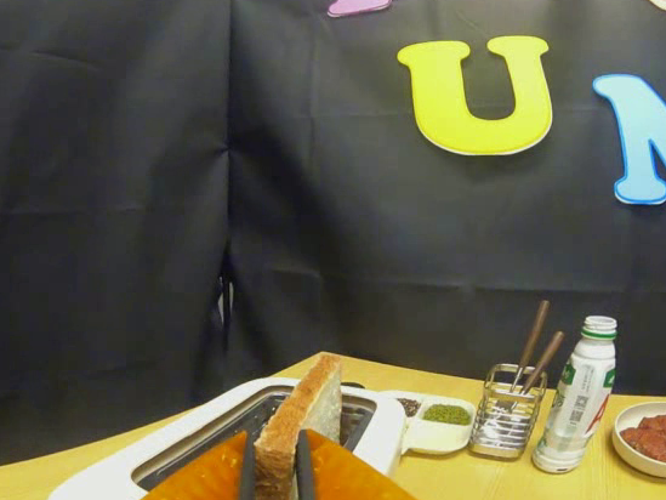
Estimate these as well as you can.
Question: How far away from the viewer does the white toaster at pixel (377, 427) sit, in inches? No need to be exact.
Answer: 8in.

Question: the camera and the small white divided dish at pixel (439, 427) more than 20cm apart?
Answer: Yep.

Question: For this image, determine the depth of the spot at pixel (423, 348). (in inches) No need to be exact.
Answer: 29in.

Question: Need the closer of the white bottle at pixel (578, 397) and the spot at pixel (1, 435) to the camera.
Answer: The white bottle at pixel (578, 397).

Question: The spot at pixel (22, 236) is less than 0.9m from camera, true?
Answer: Yep.

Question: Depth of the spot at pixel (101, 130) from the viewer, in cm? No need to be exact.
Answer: 62cm.

